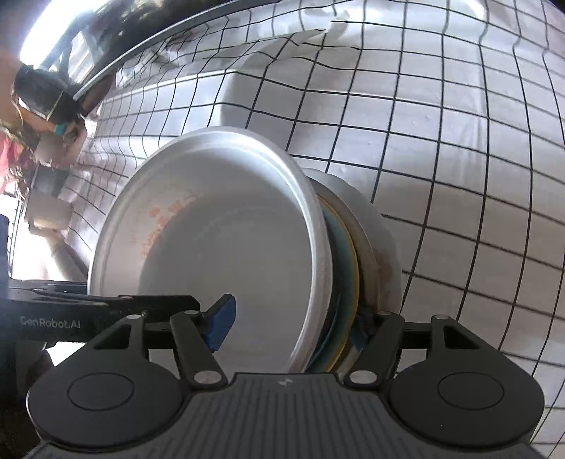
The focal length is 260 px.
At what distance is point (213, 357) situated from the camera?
64 millimetres

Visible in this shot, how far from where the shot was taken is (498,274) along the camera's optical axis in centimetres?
15.7

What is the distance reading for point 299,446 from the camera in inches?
1.42

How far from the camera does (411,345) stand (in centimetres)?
8.1

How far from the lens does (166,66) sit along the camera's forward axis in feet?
1.227

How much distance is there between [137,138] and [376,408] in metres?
0.424

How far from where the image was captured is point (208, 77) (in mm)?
264

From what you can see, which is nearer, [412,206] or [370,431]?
[370,431]

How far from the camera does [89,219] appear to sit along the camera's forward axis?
1.444ft

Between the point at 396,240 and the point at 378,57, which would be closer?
the point at 396,240

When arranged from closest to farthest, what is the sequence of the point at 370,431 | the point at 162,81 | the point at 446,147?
the point at 370,431
the point at 446,147
the point at 162,81

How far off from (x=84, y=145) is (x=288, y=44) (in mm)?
661

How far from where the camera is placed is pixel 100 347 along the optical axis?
6.1 cm

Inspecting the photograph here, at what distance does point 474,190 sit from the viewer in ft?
0.574

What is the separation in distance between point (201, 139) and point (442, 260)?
186 mm

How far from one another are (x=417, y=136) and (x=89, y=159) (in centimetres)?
68.4

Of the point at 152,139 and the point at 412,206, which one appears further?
the point at 152,139

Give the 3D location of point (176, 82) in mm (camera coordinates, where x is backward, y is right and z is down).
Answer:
(-293, -149, -214)

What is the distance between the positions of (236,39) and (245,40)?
19 millimetres

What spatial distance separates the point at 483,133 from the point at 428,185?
80mm

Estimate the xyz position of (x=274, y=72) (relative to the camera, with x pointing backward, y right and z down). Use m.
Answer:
(-0.249, -0.012, -0.181)

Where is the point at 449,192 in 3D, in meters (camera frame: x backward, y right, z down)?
(-0.185, 0.134, -0.038)

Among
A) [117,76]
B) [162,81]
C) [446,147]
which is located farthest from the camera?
[117,76]
